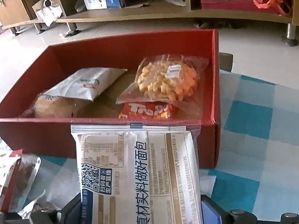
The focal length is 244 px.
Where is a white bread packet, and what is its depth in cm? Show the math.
Location: (139, 192)
Edges: (82, 197), (200, 194)
Size in pixels = sqrt((200 - 82)^2 + (197 - 194)^2) = 118 px
True size: about 6.8 cm
Distance = focal length * true size / size in pixels = 244 * 6.8 / 118 = 14.1 cm
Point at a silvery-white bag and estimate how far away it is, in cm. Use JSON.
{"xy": [87, 83], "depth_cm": 30.3}
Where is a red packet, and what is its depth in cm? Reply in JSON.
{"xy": [149, 111], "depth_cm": 29.4}
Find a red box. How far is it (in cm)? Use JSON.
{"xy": [214, 98], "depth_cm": 21.3}
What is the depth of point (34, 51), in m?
1.289
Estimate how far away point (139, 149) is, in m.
0.153
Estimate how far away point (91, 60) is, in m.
0.387
